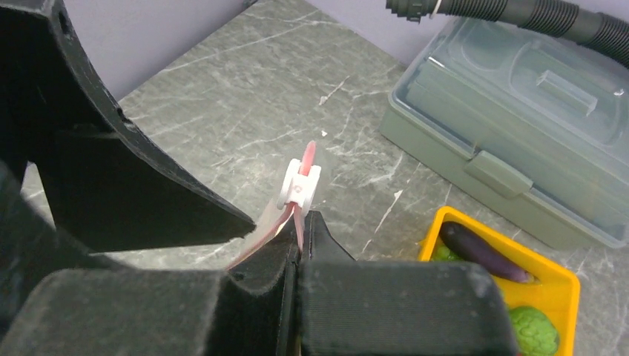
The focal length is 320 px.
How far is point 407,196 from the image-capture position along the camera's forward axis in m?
0.58

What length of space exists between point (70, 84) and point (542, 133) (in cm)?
51.2

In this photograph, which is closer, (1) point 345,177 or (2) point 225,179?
(2) point 225,179

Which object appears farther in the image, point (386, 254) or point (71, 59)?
point (386, 254)

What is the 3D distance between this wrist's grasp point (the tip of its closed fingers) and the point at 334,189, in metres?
0.42

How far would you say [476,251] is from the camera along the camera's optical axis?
501mm

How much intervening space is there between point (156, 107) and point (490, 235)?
61.4cm

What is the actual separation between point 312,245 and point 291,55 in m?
0.65

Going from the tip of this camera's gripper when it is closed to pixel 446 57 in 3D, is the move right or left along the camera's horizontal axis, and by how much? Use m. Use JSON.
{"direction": "right", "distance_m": 0.184}

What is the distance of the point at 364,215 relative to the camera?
0.56 metres

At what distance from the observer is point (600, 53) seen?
479mm

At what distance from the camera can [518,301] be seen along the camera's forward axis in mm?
532

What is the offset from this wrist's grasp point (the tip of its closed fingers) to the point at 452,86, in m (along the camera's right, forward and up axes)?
(0.197, 0.316, 0.150)

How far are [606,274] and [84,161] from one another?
0.79 metres

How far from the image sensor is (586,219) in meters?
0.49

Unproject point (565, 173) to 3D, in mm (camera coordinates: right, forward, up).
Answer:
(354, 459, 4)

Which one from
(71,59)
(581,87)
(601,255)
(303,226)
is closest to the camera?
(71,59)

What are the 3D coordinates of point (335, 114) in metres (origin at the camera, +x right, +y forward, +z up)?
(0.030, 0.635, 0.122)

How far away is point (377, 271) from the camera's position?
0.03 metres

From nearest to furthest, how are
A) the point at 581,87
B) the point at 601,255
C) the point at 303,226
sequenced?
the point at 303,226 < the point at 581,87 < the point at 601,255

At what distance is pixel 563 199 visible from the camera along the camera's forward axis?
49.1 cm

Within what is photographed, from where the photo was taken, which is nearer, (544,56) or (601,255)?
(544,56)

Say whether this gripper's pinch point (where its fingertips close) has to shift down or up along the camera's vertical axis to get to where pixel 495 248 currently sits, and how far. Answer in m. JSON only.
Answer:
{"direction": "down", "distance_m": 0.099}

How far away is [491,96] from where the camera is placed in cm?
44.4

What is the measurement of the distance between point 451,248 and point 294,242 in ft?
1.54

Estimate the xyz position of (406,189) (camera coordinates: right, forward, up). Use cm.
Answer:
(15.9, 59.1, -2.4)

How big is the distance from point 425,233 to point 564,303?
0.23 meters
